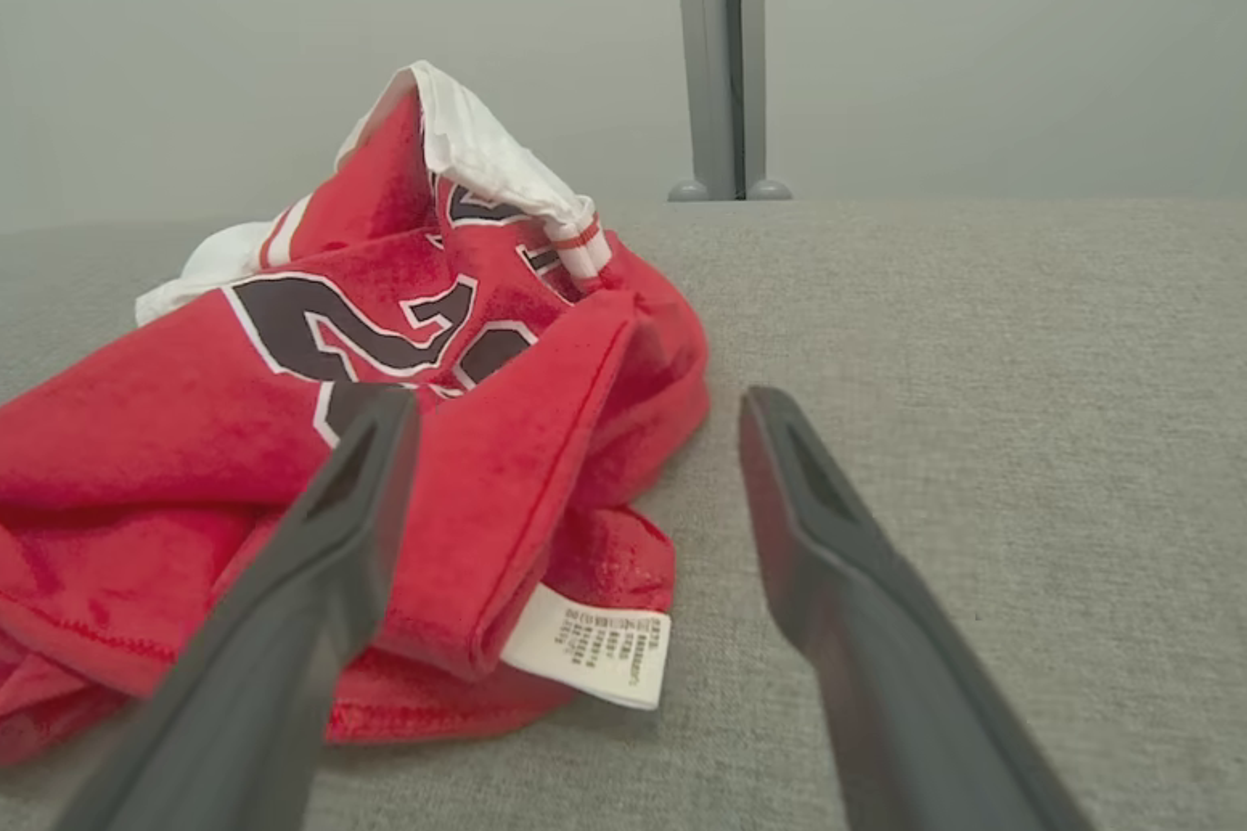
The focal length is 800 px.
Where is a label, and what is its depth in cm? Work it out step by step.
Location: (590, 642)
Endpoints: (577, 688), (596, 608)
Size in the image = √((596 - 577)² + (688 - 608)²) = 82 px
Real size ≈ 1.6 cm
Depth = focal length · real size / size in the image = 800 · 1.6 / 82 = 15.6 cm
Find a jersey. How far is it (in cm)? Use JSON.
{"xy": [306, 402], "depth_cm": 19.4}
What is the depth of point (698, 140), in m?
0.709
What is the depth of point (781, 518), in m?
0.085
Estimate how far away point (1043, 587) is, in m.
0.173
